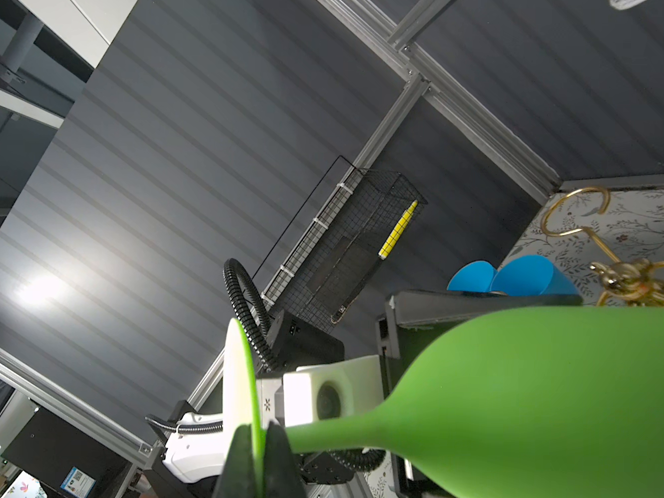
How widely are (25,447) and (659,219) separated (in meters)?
1.309

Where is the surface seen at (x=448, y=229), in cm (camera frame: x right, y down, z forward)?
(26.1, -4.2, 86.2)

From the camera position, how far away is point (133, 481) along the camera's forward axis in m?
0.788

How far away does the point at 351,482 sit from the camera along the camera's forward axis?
767 millimetres

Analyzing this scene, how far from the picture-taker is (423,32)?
28.02 inches

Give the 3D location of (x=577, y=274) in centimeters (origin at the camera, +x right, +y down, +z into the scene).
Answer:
(41.0, 4.3, 68.0)

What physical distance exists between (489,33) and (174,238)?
68.2 cm

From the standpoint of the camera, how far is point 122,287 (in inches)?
26.29

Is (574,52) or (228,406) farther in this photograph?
(574,52)

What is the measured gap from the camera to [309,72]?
73.1 centimetres

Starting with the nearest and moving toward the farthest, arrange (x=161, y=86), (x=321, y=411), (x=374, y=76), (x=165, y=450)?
(x=321, y=411) < (x=165, y=450) < (x=161, y=86) < (x=374, y=76)

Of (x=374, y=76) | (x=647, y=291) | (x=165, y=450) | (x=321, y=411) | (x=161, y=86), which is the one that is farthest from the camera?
(x=374, y=76)

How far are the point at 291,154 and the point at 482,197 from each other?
0.460 meters

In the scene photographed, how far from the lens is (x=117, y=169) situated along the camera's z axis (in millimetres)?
639

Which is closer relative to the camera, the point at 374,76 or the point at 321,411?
the point at 321,411

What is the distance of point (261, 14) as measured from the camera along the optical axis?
689 millimetres

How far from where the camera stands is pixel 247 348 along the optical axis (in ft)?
0.319

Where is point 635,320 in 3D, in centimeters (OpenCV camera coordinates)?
(8.7, 2.0, 12.0)

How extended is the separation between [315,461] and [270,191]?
21.45 inches

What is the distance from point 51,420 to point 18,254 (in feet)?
1.338

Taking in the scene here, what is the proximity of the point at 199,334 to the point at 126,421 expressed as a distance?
262 millimetres

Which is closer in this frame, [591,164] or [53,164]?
[53,164]

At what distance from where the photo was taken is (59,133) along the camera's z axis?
0.599 metres
